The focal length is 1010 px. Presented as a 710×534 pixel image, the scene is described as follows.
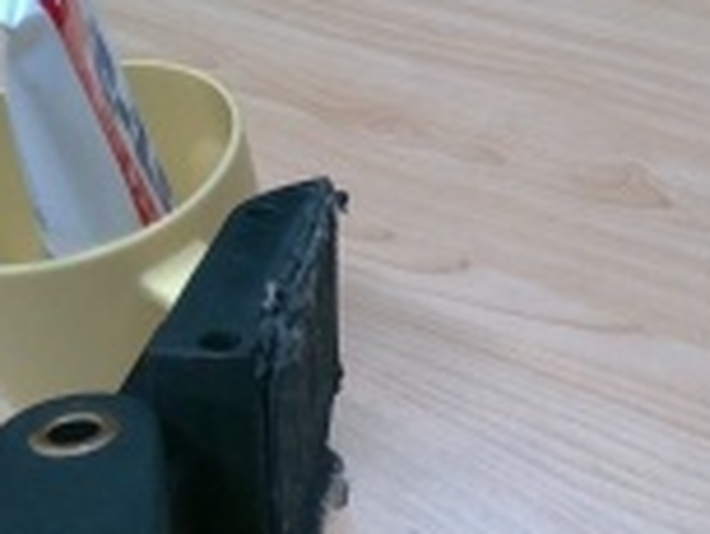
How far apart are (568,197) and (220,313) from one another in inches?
11.77

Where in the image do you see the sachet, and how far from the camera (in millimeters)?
(71, 104), 194 millimeters

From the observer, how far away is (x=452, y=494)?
27.7 centimetres

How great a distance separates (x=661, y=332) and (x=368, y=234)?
11.2 centimetres

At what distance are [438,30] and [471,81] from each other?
0.162 ft

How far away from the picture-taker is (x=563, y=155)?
38.3 centimetres

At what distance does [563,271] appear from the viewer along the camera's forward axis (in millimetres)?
334

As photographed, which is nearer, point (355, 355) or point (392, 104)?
point (355, 355)

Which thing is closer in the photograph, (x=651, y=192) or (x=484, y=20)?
(x=651, y=192)

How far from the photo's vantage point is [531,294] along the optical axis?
329mm

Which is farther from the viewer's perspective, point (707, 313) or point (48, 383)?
point (707, 313)

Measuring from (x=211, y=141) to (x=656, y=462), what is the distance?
0.15 m

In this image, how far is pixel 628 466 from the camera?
27.3 centimetres

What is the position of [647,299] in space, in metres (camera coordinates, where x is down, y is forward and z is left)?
(0.010, 0.318, -0.095)

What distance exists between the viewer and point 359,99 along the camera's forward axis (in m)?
0.43

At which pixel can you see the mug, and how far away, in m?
[25,318], 0.224 m

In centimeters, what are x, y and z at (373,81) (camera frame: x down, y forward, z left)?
(-8.2, 44.5, -0.9)

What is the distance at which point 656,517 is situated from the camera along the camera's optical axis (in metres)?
0.26

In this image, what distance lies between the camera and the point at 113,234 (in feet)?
0.72
